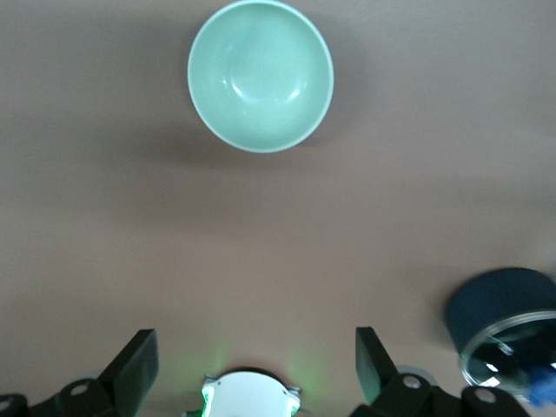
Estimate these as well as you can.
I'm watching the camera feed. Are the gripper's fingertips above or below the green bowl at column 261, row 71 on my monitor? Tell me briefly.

The gripper's fingertips appear below the green bowl at column 261, row 71 in the photo.

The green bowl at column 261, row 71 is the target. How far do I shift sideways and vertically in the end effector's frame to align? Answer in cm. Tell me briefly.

Move 0.6 cm to the left and 18.0 cm up.

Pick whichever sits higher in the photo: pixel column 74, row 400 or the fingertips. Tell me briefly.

The fingertips are higher in the photo.

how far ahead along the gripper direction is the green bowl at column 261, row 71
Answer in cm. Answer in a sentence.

Projected onto the approach axis, the distance from the fingertips to the green bowl at column 261, row 71 comes to 20.4 cm.

